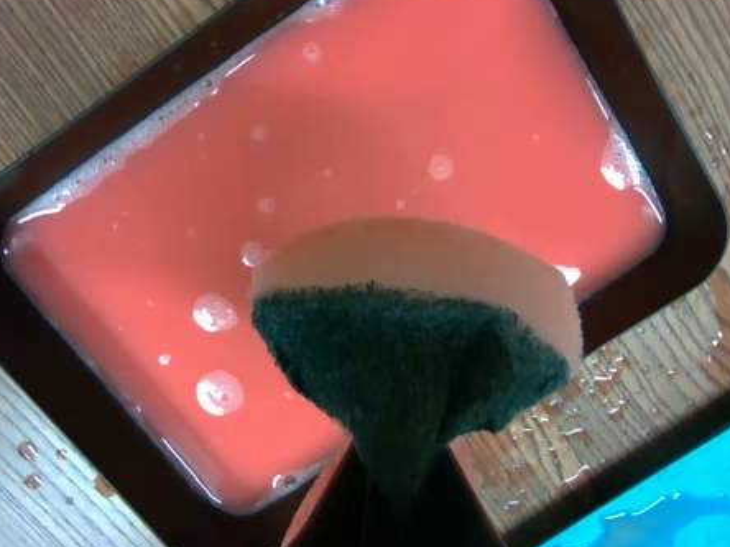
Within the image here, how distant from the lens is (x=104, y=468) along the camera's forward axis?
0.225 m

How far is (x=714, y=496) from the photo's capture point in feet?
0.888

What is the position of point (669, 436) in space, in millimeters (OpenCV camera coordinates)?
(159, 85, 267)

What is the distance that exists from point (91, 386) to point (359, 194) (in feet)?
0.485

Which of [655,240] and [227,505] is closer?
[655,240]

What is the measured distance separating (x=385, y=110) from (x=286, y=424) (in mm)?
152

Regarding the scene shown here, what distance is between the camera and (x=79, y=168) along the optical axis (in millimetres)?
230

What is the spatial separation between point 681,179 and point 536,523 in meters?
0.189

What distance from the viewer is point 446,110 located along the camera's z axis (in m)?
0.227

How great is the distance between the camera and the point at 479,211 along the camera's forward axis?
0.236 m

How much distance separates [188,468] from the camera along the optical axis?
262 mm

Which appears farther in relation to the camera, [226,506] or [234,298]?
[226,506]

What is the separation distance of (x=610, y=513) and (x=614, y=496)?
1.1cm

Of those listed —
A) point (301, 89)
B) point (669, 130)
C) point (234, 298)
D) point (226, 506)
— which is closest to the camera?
point (669, 130)

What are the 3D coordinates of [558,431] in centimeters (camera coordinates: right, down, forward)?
(9.9, 8.1, 26.7)

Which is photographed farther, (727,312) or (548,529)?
(548,529)

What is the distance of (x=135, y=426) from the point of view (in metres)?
0.254

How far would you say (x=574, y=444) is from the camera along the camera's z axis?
0.881ft

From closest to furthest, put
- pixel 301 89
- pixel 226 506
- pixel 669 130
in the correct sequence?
pixel 669 130, pixel 301 89, pixel 226 506

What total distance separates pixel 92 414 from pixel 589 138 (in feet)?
0.810

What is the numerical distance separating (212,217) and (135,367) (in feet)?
0.261

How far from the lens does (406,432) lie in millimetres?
75

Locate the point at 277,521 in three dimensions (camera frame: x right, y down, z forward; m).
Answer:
(-0.042, 0.119, 0.258)
